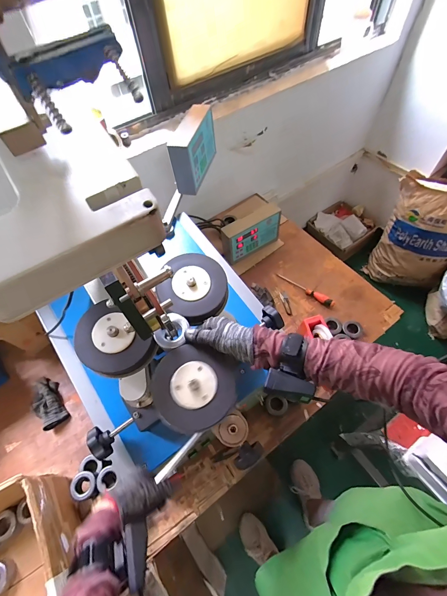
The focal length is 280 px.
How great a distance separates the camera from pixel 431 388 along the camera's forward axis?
0.319m

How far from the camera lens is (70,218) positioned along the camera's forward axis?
0.508ft

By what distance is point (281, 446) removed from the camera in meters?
1.301

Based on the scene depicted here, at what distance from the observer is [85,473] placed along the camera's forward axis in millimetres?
705

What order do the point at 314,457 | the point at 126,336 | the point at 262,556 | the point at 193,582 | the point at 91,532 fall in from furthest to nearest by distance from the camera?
the point at 314,457
the point at 262,556
the point at 193,582
the point at 126,336
the point at 91,532

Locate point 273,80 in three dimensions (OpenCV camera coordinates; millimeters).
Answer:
(177, -775, 998)

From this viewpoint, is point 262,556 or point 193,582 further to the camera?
point 262,556

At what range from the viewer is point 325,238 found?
1.655 metres

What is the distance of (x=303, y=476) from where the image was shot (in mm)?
1231

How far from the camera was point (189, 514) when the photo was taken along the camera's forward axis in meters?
0.700

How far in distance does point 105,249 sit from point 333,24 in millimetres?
1428

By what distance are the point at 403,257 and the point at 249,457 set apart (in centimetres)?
142.4

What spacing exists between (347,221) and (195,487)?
5.204 ft

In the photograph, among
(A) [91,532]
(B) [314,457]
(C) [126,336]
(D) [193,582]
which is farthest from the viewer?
(B) [314,457]

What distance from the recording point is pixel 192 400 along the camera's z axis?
0.439 meters

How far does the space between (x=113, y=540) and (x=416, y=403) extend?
1.404ft

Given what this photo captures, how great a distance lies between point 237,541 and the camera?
45.77 inches

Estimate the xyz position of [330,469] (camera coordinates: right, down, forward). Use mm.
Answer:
(466, 751, 1226)

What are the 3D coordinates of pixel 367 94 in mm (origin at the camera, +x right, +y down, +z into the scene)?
(668, -940, 1296)

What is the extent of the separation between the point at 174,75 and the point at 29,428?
1.134 m

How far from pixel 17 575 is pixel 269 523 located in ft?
3.010

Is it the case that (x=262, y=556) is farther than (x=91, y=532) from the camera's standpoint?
Yes

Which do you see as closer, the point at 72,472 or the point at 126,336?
the point at 126,336
